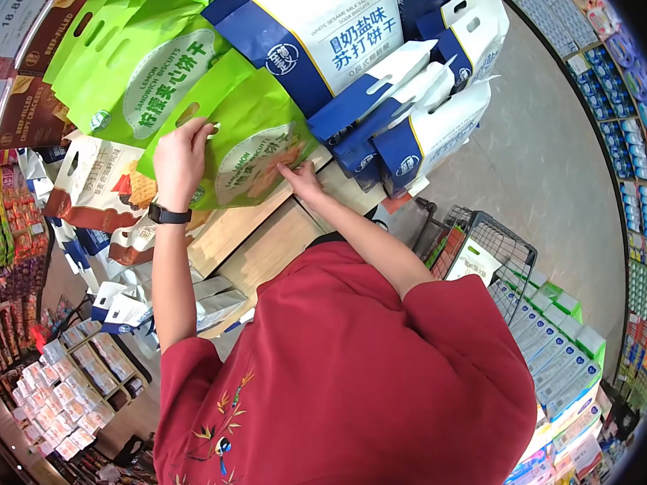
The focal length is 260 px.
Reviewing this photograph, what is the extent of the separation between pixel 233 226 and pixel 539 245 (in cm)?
200.3

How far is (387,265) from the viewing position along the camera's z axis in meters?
0.466

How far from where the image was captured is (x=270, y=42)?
0.271 meters

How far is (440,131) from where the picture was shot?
1.334 feet

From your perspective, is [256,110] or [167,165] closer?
[167,165]

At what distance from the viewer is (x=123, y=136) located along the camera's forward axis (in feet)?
1.073

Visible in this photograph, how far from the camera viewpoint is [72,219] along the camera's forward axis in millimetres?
391

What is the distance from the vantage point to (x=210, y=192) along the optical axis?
43.9cm

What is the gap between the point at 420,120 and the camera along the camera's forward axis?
36.6 centimetres

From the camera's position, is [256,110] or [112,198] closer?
[256,110]

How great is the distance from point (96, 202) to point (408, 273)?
68.8cm

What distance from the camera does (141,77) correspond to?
0.833ft

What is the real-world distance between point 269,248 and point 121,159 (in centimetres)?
57.3

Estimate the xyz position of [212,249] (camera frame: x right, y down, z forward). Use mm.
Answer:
(-351, 24, 766)

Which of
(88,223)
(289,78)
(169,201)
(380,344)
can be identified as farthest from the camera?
(88,223)

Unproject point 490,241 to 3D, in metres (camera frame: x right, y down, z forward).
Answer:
(0.794, -0.004, 1.034)

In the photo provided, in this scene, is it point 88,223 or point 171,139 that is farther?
point 88,223

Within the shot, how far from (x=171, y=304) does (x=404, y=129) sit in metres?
0.456

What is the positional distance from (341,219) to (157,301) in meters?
0.384

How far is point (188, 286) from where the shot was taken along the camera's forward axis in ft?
1.186

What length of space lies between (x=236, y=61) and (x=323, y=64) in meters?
0.143

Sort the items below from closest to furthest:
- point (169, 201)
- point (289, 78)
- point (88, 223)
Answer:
point (169, 201)
point (289, 78)
point (88, 223)

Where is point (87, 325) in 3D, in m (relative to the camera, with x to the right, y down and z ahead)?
(-2.797, 1.027, 1.990)
